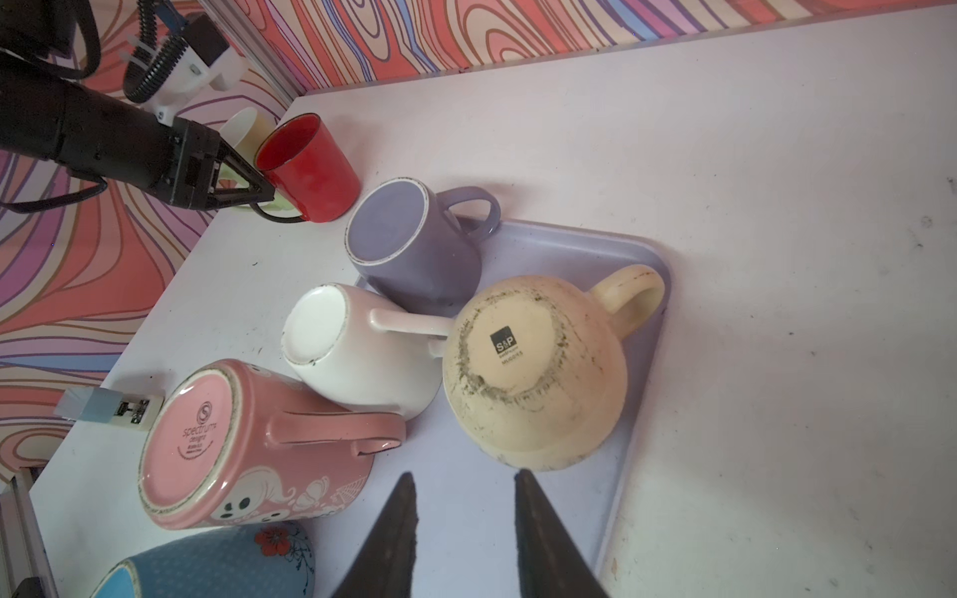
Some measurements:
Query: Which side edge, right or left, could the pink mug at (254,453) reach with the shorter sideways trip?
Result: left
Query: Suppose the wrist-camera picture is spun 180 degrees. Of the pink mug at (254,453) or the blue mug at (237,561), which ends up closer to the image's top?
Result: the blue mug
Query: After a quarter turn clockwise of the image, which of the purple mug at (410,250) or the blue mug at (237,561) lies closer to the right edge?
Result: the purple mug
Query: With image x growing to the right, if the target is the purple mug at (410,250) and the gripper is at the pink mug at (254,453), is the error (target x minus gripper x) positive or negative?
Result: positive
